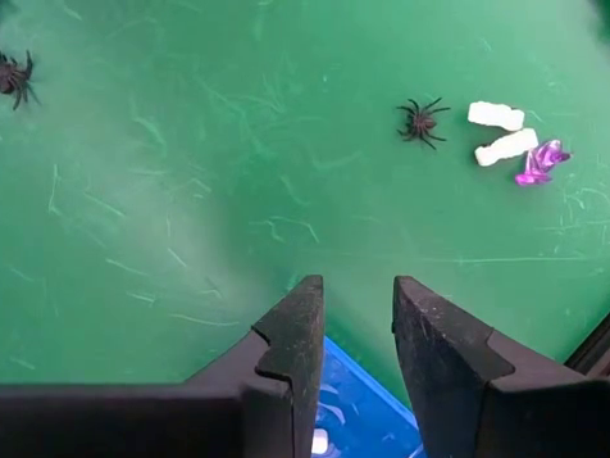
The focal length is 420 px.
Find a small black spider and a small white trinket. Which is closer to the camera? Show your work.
Small black spider: pixel (10, 77), depth ≈ 22.2 cm
Small white trinket: pixel (519, 141), depth ≈ 25.1 cm
Compare the depths: 22.2 < 25.1
Closer: small black spider
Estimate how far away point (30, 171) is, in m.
0.228
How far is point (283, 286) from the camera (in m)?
0.251
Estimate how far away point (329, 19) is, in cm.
24.1
